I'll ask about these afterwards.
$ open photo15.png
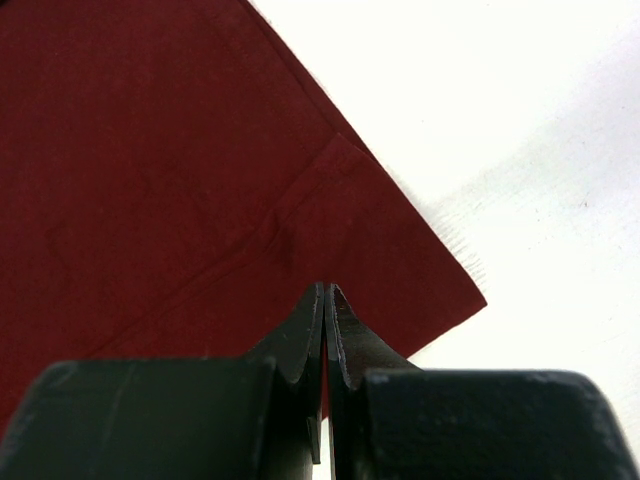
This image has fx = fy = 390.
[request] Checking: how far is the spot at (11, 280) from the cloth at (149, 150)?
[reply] about 11.2 cm
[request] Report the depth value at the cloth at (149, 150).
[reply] about 21.5 cm
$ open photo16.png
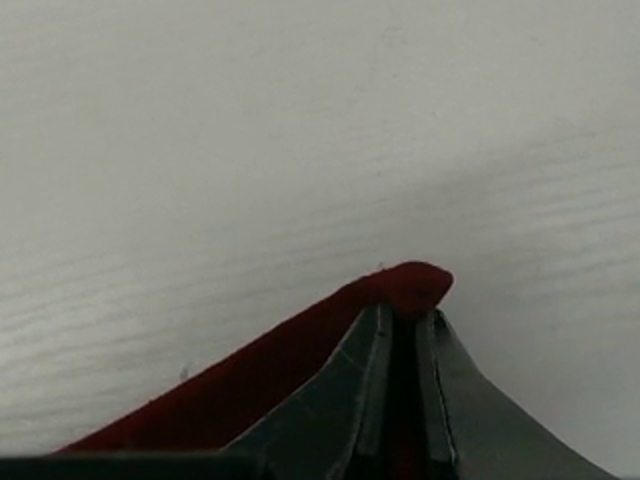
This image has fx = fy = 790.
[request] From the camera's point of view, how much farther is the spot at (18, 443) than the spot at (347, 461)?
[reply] about 13.6 cm
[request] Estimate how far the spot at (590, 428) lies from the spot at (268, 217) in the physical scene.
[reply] about 9.8 cm
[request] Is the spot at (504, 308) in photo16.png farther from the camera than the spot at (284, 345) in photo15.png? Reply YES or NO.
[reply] YES
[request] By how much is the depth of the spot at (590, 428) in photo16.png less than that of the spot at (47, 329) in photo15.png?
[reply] 3.5 cm
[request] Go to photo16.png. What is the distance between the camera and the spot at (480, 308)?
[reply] about 19.7 cm
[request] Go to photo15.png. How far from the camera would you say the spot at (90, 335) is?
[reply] about 22.6 cm
